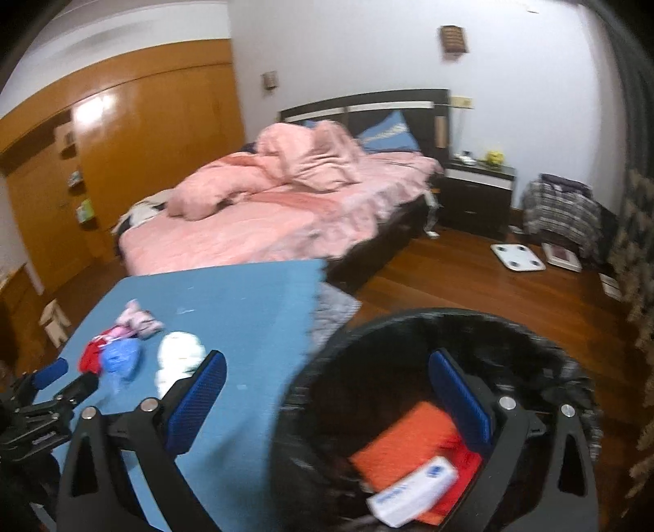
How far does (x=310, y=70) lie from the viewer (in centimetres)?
195.7

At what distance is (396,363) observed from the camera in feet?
0.984

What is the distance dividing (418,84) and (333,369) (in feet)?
7.127

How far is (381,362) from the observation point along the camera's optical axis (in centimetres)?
29.5

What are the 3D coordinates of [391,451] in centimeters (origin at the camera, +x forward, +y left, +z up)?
(24.0, -7.6, -20.4)

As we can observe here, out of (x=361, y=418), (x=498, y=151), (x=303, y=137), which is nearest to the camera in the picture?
(x=361, y=418)

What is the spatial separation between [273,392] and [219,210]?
102.0 centimetres

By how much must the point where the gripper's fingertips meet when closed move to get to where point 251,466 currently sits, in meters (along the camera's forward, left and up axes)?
(0.048, 0.071, -0.136)

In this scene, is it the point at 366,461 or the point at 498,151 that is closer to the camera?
the point at 366,461

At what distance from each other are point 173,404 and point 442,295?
1.178 m

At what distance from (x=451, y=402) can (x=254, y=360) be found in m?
0.255

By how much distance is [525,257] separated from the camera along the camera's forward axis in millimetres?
1190

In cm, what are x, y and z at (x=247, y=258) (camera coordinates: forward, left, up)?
(69.3, 22.8, 6.0)

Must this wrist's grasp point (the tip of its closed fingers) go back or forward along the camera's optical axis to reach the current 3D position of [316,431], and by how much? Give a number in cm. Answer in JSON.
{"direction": "forward", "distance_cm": 8.3}

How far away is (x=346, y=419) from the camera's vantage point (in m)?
0.269

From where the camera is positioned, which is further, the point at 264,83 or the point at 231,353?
the point at 264,83

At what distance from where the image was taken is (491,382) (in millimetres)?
269

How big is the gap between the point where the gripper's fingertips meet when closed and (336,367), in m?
0.147

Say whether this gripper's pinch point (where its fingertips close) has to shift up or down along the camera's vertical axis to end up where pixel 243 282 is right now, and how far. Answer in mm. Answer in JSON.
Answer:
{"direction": "up", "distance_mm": 30}

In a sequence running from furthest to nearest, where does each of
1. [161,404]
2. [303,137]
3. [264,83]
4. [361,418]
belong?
[264,83]
[303,137]
[361,418]
[161,404]

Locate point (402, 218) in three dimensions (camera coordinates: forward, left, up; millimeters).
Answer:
(1299, -409, 331)

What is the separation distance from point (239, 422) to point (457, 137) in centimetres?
210.9

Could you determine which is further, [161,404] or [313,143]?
[313,143]

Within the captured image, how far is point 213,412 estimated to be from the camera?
0.228 m

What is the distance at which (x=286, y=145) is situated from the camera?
1.137 meters

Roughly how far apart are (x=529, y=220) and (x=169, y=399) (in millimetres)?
1889

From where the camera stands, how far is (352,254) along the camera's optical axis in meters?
1.013
